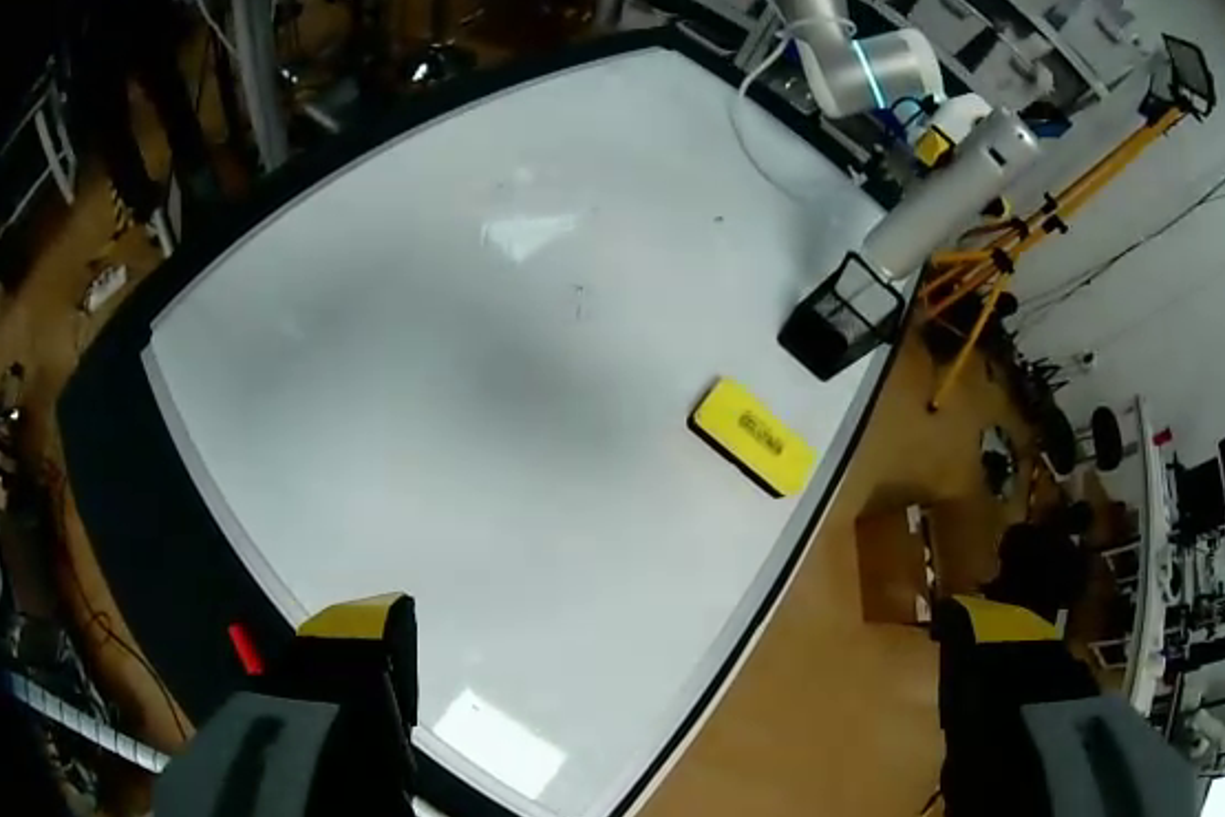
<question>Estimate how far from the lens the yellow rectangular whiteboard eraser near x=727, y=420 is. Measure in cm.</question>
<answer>The depth is 37.6 centimeters.</answer>
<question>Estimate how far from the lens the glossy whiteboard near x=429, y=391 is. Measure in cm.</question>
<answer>The depth is 31.9 centimeters.</answer>
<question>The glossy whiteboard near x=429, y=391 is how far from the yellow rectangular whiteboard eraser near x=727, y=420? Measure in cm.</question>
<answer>~23.8 centimeters</answer>
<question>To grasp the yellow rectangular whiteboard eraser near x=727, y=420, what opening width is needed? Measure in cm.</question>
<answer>Probably around 5.2 centimeters.</answer>
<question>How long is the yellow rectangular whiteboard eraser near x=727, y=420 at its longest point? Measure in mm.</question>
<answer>Estimated 114 millimeters.</answer>
